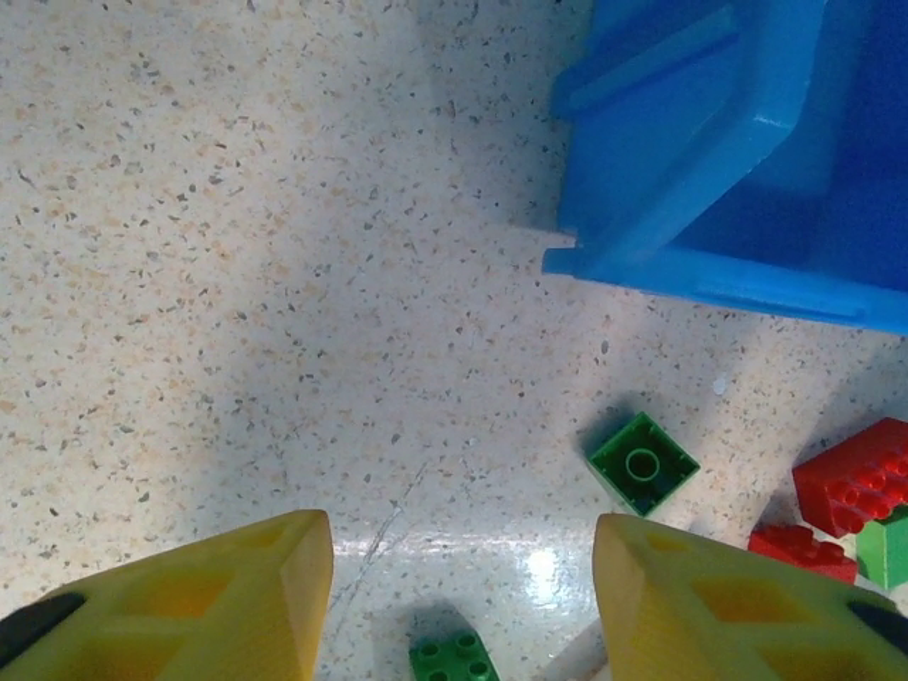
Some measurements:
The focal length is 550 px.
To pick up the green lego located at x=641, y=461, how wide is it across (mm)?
It's about 30mm across.

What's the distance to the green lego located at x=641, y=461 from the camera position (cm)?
I'd estimate 22.7cm.

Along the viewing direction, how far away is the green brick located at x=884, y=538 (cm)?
It's 27.5cm away.

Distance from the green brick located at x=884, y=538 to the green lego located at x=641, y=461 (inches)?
approx 6.1in

